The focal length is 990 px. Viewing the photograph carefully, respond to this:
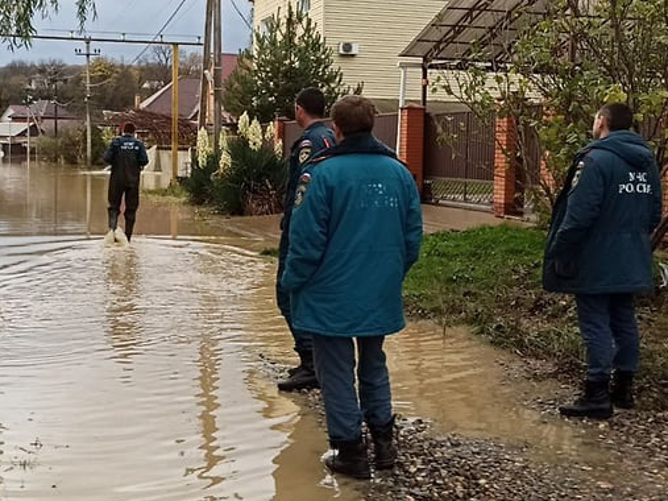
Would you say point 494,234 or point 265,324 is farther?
point 494,234

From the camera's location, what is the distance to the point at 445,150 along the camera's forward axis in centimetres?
1755

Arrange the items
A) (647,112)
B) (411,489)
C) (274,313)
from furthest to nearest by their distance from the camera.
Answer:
(274,313), (647,112), (411,489)

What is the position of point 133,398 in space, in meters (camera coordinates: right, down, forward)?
(-1.20, 0.89, 5.93)

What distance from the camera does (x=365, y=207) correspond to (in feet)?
15.0

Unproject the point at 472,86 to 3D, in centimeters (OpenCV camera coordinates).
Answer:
(124, -148, 893)

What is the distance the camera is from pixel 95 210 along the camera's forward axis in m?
21.2

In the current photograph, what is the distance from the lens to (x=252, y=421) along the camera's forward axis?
555 cm

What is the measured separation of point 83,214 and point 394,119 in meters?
6.56

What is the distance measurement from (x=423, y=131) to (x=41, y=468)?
46.9 ft

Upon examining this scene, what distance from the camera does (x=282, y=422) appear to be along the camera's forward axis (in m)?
5.55

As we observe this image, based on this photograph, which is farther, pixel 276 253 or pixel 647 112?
pixel 276 253

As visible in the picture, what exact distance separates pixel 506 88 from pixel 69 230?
30.7ft

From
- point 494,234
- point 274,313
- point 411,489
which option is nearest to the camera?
point 411,489

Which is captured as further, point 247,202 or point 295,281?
point 247,202

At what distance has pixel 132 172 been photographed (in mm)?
13758

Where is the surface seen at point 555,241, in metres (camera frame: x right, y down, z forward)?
(1.23, -0.05, 5.55)

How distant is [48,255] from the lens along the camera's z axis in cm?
1267

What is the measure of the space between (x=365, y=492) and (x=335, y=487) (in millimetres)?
152

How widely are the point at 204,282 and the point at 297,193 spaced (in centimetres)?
596

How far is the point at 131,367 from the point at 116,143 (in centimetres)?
750

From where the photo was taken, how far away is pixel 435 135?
1787 centimetres

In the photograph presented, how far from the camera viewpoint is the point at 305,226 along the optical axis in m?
4.52
